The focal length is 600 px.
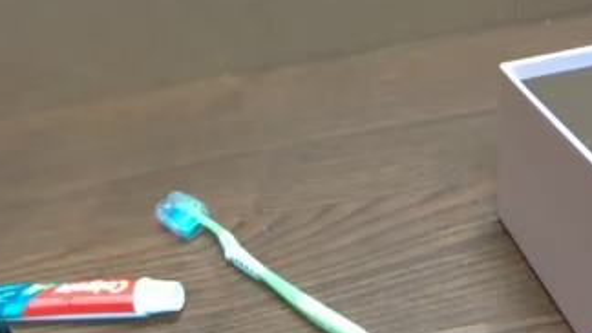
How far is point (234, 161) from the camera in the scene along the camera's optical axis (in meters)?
0.476

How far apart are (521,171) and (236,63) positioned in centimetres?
37.0

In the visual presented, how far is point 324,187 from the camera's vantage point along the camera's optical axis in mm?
425

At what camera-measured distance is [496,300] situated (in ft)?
1.024

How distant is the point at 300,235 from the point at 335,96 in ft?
0.624

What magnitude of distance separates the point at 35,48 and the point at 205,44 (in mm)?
171

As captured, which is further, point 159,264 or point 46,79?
point 46,79

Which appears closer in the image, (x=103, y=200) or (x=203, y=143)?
(x=103, y=200)

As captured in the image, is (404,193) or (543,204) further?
(404,193)

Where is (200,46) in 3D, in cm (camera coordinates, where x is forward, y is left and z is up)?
(60.4, 9.8, 12.3)

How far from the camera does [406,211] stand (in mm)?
387

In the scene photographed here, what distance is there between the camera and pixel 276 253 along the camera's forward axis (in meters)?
0.375

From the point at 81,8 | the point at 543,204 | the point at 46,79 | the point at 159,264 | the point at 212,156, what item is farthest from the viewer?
the point at 46,79

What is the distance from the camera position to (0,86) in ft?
2.018

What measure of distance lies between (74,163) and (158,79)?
0.470ft

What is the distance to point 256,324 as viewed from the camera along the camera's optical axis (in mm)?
328

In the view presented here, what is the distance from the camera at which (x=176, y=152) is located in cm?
50.4

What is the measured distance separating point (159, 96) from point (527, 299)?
421 mm

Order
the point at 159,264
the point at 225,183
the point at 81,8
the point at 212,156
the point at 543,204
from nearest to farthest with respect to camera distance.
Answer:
the point at 543,204
the point at 159,264
the point at 225,183
the point at 212,156
the point at 81,8

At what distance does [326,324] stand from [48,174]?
31.5 centimetres

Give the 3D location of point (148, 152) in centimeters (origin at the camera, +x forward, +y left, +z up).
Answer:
(51.2, 12.7, 1.2)

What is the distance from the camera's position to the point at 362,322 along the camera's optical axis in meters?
0.316

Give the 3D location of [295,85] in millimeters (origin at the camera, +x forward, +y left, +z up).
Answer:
(572, 1, 79)
